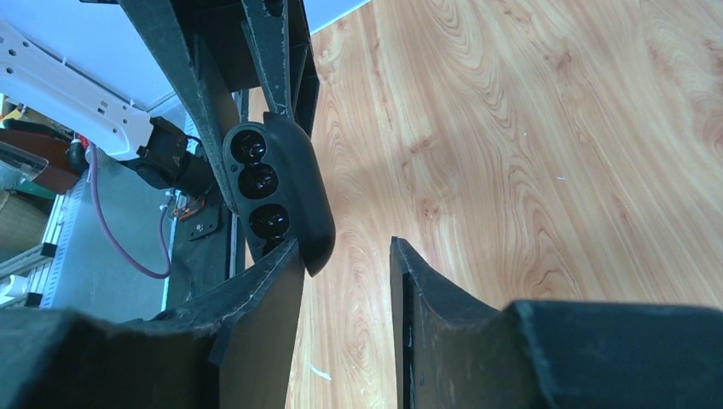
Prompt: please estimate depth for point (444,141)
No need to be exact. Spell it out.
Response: forty-four centimetres

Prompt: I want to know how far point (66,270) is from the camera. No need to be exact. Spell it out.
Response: seventy-five centimetres

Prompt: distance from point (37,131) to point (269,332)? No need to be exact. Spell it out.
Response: one hundred eight centimetres

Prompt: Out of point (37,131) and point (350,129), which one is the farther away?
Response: point (37,131)

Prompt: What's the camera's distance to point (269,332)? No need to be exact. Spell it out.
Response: nine centimetres

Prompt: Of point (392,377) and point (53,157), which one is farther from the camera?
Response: point (53,157)

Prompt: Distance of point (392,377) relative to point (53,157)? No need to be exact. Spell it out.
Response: ninety-four centimetres

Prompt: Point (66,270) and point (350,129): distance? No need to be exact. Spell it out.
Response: sixty-eight centimetres

